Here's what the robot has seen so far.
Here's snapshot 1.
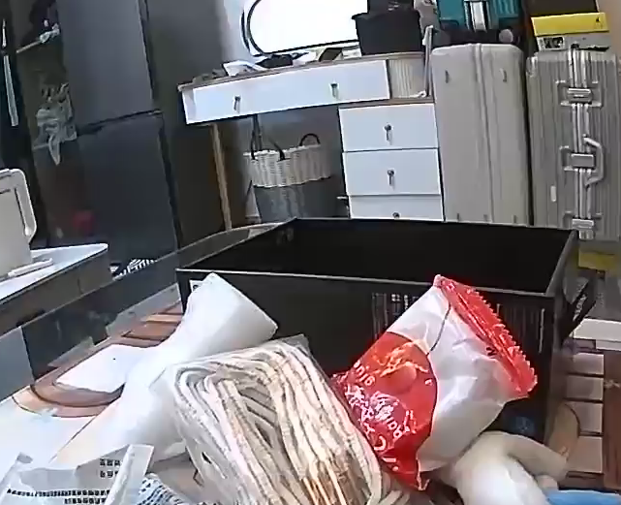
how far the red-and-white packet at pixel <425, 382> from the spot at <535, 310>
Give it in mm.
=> 52
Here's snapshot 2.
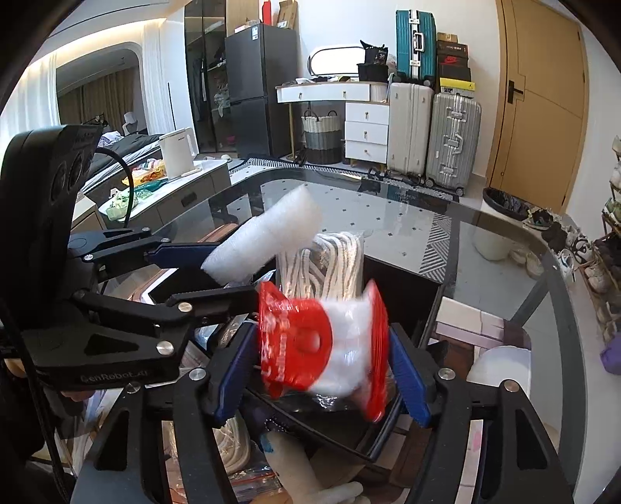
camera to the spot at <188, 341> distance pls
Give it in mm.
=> 95
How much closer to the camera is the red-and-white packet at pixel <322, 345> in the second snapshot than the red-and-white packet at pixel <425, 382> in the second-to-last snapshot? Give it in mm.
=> 91
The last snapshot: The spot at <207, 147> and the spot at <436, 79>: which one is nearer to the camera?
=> spot at <436, 79>
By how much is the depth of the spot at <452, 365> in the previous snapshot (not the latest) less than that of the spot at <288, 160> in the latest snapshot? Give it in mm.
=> 1890
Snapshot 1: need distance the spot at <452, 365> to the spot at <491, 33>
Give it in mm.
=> 1906
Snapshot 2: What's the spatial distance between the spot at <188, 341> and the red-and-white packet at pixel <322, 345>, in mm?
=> 63
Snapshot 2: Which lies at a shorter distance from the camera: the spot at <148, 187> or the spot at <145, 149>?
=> spot at <148, 187>
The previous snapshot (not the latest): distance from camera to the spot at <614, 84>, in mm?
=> 1631
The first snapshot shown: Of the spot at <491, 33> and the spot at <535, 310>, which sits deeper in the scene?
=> spot at <491, 33>
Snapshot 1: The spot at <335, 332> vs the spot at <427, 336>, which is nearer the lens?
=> spot at <427, 336>
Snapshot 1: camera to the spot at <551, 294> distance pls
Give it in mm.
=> 203
